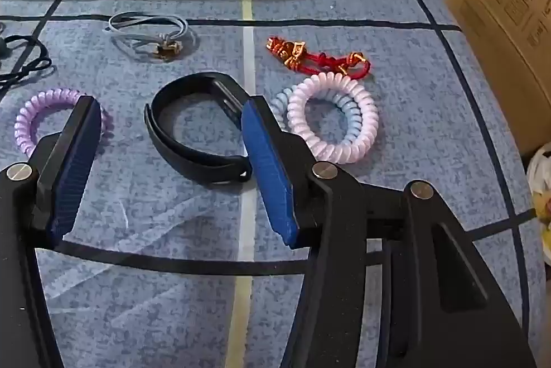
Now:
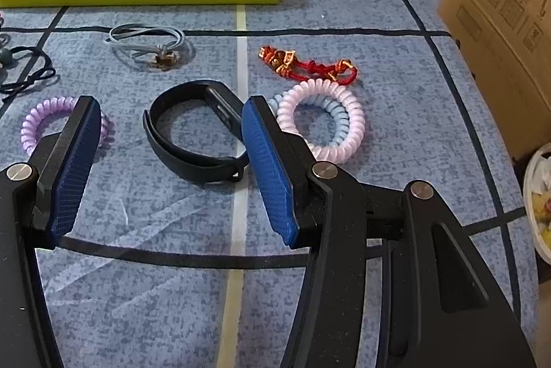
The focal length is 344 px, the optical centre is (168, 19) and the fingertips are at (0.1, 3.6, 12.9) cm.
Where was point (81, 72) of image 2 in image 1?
[78, 63]
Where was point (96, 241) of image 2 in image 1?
[94, 245]
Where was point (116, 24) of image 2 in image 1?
[116, 12]
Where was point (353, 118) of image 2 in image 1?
[366, 115]
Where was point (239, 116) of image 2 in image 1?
[243, 113]
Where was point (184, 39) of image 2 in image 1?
[188, 28]
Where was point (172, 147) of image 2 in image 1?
[175, 144]
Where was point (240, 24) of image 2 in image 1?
[246, 13]
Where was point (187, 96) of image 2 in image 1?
[191, 89]
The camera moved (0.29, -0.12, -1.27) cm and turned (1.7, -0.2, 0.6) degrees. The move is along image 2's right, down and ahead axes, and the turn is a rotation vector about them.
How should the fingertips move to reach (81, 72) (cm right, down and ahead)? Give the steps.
Match in image 1: (78, 63)
Lens distortion: small
Corrected for the turn = (78, 63) rotated by (-1.7, 0.2, -0.6) degrees = (79, 74)
Shift in x = 79 − 81 = -2 px, too small to triangulate
Depth by eye ≈ 22.9 cm
Right of the camera ≈ -6.0 cm
Down from the camera ≈ 3.7 cm
Offset = (right, down, depth) − fingertips = (-6.0, 3.7, 22.9) − (0.1, 3.6, 12.9) = (-6.1, 0.1, 10.0) cm
Between the fingers? no
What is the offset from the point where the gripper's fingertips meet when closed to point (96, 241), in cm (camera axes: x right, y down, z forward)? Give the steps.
Match in image 1: (94, 245)
Lens distortion: significant, but it mostly cancels in the depth
Corrected for the turn = (94, 245) rotated by (-1.7, 0.2, -0.6) degrees = (96, 261)
Shift in y = 261 − 241 = 20 px
Pixels from centre = 261 − 19 = 242 px
Depth = (focal length × move down − pixels from centre × move ahead) / shift = (344 × (-0.12) − 242 × (-1.27)) / 20 = (-41.28 − (-307.34)) / 20 = 266.06 / 20 = 13.3 cm
Right of the camera ≈ -3.4 cm
Down from the camera ≈ 10.3 cm
Offset = (right, down, depth) − fingertips = (-3.4, 10.3, 13.3) − (0.1, 3.6, 12.9) = (-3.5, 6.7, 0.4) cm
Between the fingers? no
